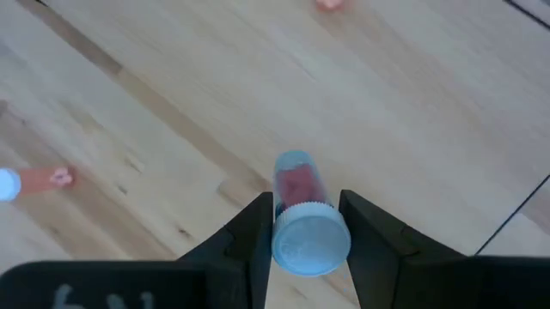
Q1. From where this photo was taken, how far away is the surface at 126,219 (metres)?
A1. 0.279 m

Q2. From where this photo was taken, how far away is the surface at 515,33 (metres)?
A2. 0.183 m

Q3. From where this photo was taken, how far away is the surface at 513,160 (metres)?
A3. 0.185 m

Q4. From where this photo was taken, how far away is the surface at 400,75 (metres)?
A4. 0.194 m

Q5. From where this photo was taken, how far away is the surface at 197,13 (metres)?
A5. 0.215 m

